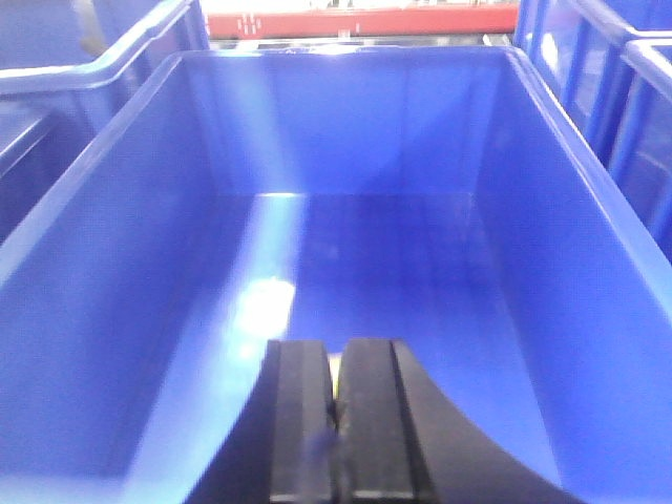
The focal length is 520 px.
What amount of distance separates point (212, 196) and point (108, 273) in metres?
0.243

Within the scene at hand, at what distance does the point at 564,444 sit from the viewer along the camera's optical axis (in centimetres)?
34.4

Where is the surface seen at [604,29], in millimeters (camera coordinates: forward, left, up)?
(576, -295, 226)

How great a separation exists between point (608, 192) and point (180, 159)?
0.372 metres

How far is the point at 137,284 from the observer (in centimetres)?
40.8

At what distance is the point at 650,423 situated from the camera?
251 millimetres

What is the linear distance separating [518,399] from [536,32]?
0.648 metres

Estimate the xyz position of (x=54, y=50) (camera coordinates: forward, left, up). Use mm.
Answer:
(744, 399, 262)

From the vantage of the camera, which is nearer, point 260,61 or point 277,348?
point 277,348

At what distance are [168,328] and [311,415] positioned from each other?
1.283ft

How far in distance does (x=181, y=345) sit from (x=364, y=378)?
37.2cm

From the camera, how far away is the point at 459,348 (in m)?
0.428

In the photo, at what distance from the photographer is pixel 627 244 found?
10.99 inches

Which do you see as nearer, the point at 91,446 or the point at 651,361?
the point at 651,361

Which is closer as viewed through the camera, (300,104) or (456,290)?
(456,290)

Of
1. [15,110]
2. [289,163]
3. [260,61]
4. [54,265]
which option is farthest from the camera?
[289,163]

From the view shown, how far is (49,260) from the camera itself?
0.994 ft

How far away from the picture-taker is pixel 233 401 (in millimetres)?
393

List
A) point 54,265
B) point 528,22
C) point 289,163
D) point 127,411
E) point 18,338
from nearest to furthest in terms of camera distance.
point 18,338 < point 54,265 < point 127,411 < point 289,163 < point 528,22

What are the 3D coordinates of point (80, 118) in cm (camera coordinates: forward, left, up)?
(46.1, 22.4, 10.3)

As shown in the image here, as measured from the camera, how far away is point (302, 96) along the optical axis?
1.825ft

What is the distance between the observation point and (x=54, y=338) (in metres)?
0.303

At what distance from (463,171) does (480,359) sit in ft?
0.827
